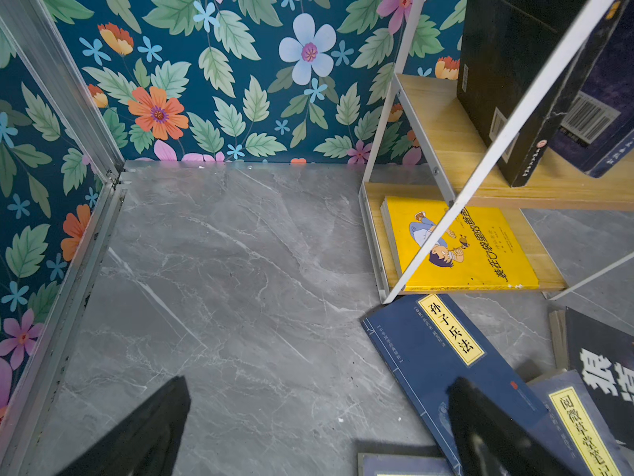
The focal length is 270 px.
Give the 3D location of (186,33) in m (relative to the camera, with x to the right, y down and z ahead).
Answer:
(-0.186, -0.272, 0.385)

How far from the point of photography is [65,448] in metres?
0.26

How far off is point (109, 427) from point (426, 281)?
396 millimetres

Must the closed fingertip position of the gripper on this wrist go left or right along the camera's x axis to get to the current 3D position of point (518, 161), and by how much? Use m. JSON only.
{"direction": "right", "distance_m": 0.164}

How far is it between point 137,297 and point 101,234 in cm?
12.8

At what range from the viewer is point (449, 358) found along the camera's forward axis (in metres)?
0.34

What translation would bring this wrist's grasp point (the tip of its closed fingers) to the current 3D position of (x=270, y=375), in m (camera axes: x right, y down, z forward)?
(-0.058, 0.102, 0.224)

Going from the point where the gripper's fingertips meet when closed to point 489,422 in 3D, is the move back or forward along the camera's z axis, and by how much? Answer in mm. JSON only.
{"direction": "back", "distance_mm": 25}

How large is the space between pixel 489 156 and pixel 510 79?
7.0 centimetres

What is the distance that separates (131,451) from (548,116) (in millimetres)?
269

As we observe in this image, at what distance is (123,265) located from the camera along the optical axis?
379 mm

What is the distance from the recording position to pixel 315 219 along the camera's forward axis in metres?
0.46

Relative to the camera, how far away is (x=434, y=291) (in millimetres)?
374

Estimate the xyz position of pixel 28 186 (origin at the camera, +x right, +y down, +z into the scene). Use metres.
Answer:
(-0.378, -0.064, 0.357)

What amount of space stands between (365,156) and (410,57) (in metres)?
0.18

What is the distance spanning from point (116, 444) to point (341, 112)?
0.51m

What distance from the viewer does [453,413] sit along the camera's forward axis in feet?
0.29

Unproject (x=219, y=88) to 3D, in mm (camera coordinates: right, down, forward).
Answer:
(-158, -227, 438)

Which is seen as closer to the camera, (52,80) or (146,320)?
(146,320)

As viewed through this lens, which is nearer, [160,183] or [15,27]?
[15,27]

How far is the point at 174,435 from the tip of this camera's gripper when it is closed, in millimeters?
49

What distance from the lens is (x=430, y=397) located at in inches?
12.17

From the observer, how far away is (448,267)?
38.0 cm

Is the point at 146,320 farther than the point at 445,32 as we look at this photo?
No

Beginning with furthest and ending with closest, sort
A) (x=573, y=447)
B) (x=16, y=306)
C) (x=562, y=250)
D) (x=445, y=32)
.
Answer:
(x=562, y=250), (x=445, y=32), (x=16, y=306), (x=573, y=447)

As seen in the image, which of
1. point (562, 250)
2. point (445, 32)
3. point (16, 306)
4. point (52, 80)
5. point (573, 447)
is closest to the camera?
point (573, 447)

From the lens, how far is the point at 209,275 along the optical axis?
0.38m
